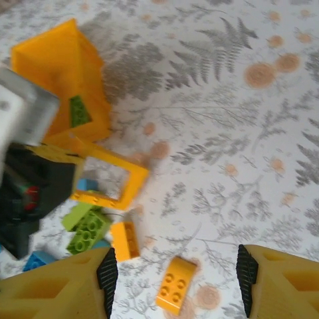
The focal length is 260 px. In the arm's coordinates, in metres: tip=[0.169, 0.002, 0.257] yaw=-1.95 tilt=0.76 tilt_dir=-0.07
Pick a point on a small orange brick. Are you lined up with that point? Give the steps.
Small orange brick: at (177, 287)
Where the gripper would land if lowered straight down: (231, 239)
Gap right in the image ≈ -0.067 m
Gap up in the image ≈ -0.054 m
Image right, in the arm's axes = (cos(yaw), sin(yaw)) = (cos(-1.95), sin(-1.95)) = (-0.370, -0.929)
Image up, in the arm's axes = (-sin(yaw), cos(yaw)) = (0.929, -0.370)
Move = gap right × image right + gap up × image up = -0.067 × (-0.370, -0.929) + (-0.054) × (0.929, -0.370) = (-0.025, 0.082) m
New position = tip + move = (0.169, 0.002) + (-0.025, 0.082) = (0.144, 0.084) m
Length of the move = √((-0.025)² + 0.082²) = 0.086 m
Lined up (within 0.02 m)? 0.086 ≥ 0.02, so no
